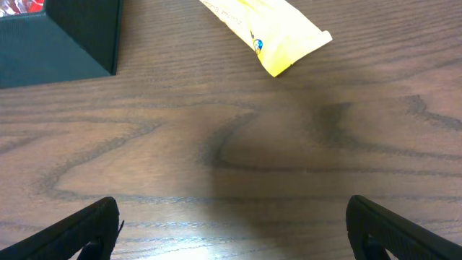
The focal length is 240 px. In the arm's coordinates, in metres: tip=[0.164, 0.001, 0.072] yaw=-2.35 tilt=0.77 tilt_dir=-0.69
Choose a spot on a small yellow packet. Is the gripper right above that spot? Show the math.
Small yellow packet: at (267, 22)
Where the gripper would land: (238, 213)
Offset right in the picture ≈ 0.026 m
Offset up in the picture ≈ 0.148 m
Picture right, in the arm's axes = (cos(yaw), sin(yaw)) = (cos(-2.35), sin(-2.35)) = (-0.703, -0.711)
Picture up, in the arm's axes = (-sin(yaw), cos(yaw)) = (0.711, -0.703)
Move = offset right × picture right + offset up × picture up = 0.026 × (-0.703, -0.711) + 0.148 × (0.711, -0.703) = (0.087, -0.123) m
Target = tip + move = (0.164, 0.001) + (0.087, -0.123) = (0.251, -0.122) m
Length of the move = √(0.087² + (-0.123)²) = 0.151 m
Lined up (within 0.02 m)? 0.151 ≥ 0.02, so no
